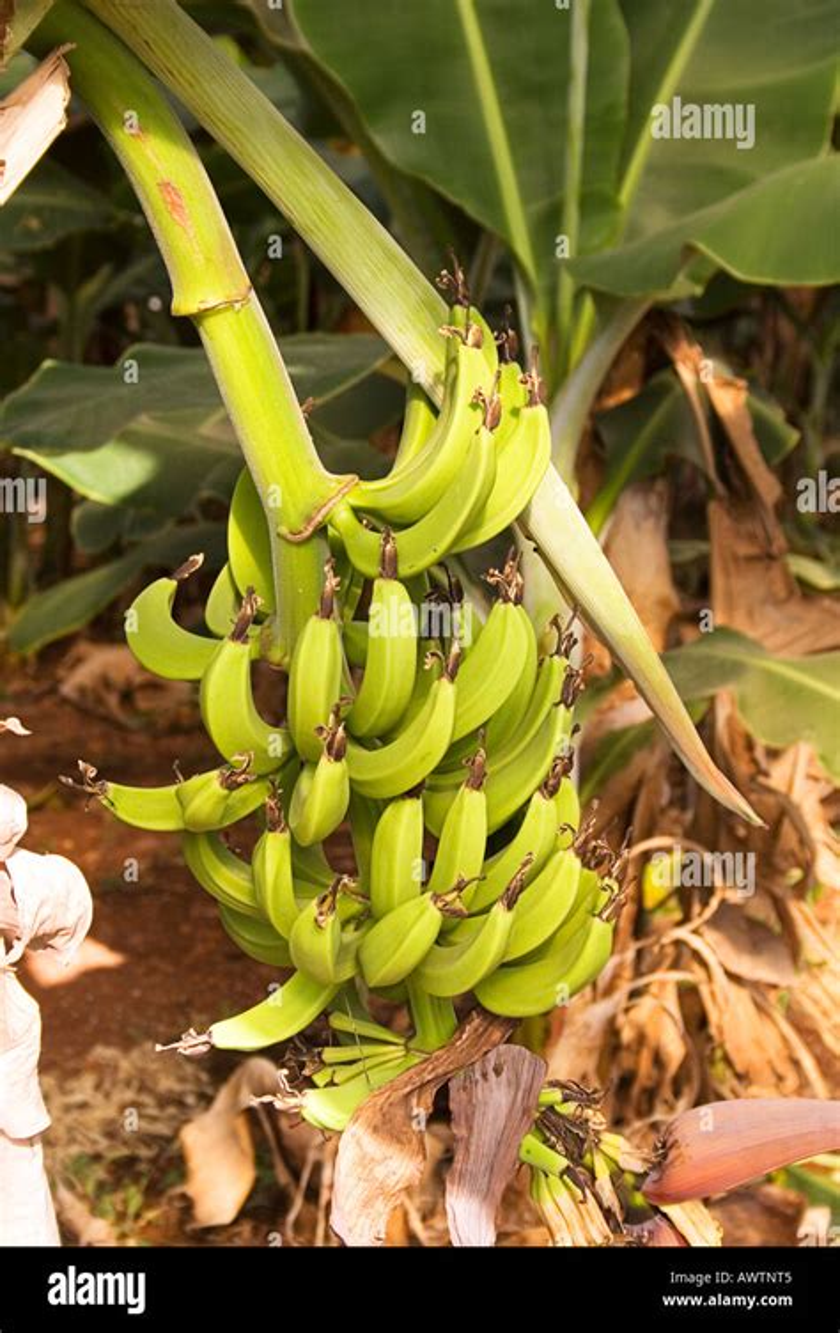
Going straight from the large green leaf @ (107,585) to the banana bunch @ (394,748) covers 1.22 meters.
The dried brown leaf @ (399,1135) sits 1.81 meters from the camera.
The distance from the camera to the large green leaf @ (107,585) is 2.93 meters.
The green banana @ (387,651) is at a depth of 1.76 meters.
